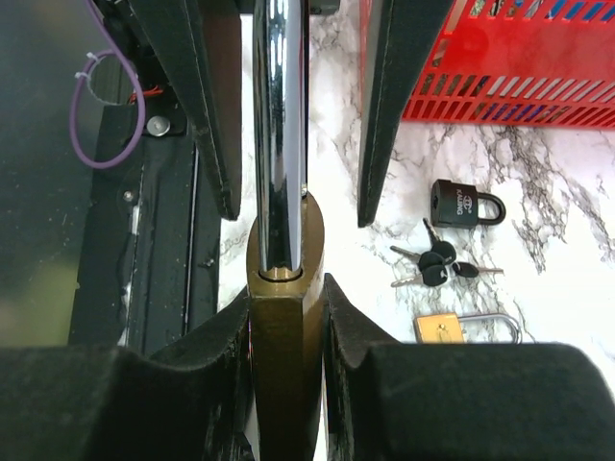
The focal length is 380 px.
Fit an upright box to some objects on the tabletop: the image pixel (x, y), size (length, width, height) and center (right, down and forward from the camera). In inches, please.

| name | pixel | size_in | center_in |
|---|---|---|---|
| black key | [434, 276] | [2.4, 0.8, 0.7] | [5.1, 2.3, 16.8] |
| black key | [430, 258] | [1.1, 0.7, 0.7] | [5.5, 1.4, 17.1] |
| black padlock | [453, 205] | [3.3, 2.2, 1.1] | [7.5, -1.0, 17.7] |

